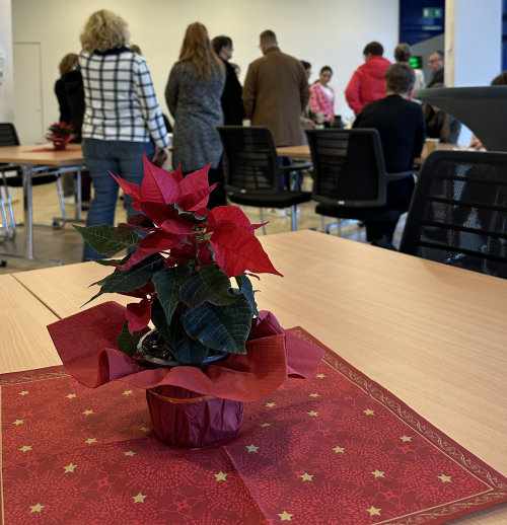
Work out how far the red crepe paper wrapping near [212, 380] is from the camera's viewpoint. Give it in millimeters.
841 millimeters or so.

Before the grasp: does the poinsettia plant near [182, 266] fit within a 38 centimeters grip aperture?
Yep

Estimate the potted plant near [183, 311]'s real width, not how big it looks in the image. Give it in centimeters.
It measures about 22.7 centimeters.

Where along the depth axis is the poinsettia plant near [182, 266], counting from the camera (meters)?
The depth is 0.833 meters.

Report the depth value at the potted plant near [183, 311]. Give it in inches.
It's 33.0 inches away.

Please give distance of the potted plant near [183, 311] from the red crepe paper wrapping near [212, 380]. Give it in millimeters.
About 59 millimeters apart.

